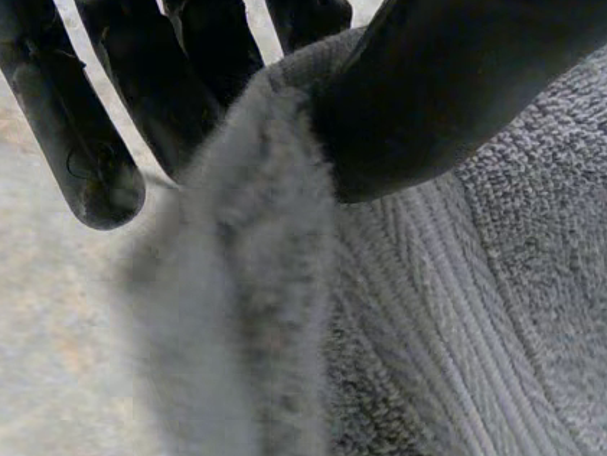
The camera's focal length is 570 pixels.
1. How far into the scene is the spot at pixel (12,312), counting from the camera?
About 0.59 m from the camera.
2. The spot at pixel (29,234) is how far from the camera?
Approximately 0.60 m.
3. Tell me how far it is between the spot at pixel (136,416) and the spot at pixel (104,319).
roughly 0.12 m
